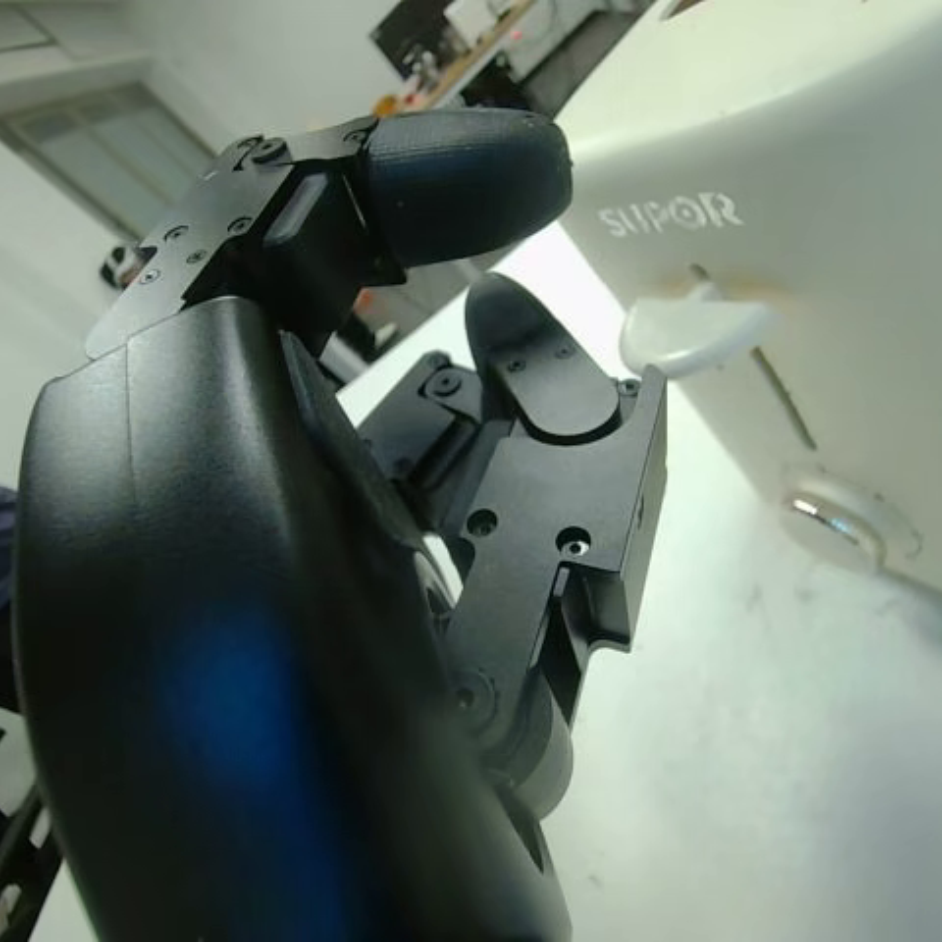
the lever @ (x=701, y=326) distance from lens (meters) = 0.118
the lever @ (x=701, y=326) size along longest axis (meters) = 0.031
